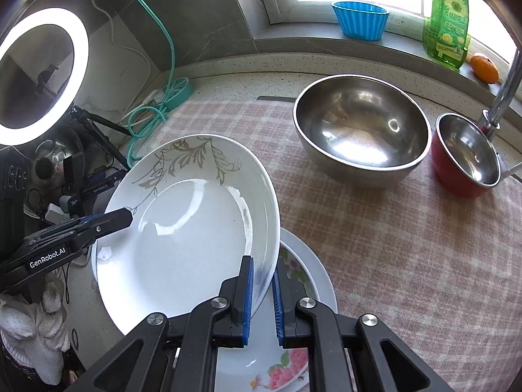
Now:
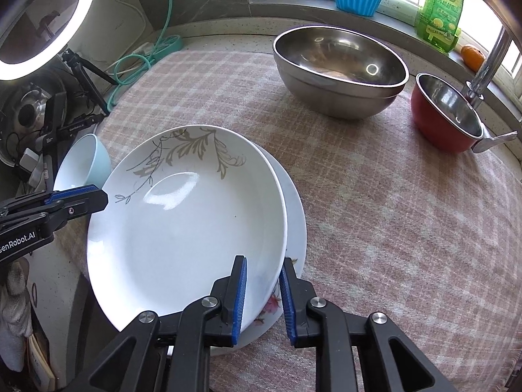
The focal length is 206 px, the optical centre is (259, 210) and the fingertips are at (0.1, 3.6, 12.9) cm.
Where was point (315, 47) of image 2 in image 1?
[335, 105]
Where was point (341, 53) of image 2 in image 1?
[362, 108]
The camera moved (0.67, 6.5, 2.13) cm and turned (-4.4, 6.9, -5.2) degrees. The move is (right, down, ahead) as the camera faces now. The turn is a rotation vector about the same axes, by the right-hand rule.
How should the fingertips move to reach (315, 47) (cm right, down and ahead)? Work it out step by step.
Same point in image 1: (335, 105)
Lens distortion: too large to triangulate
Depth ≈ 18.3 cm
Right of the camera ≈ 6.8 cm
Down from the camera ≈ -19.8 cm
From the fingertips = (right, down, depth) − fingertips = (6.8, -19.8, 18.3) − (0.1, 3.6, 12.9) = (6.7, -23.4, 5.4) cm
Is that point where the fingertips would close? no
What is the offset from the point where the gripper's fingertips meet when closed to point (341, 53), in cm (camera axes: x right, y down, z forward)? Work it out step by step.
Same point in image 1: (362, 108)
Lens distortion: too large to triangulate
Depth ≈ 18.0 cm
Right of the camera ≈ 9.9 cm
Down from the camera ≈ -19.0 cm
From the fingertips = (right, down, depth) − fingertips = (9.9, -19.0, 18.0) − (0.1, 3.6, 12.9) = (9.8, -22.6, 5.1) cm
Is that point where the fingertips would close? no
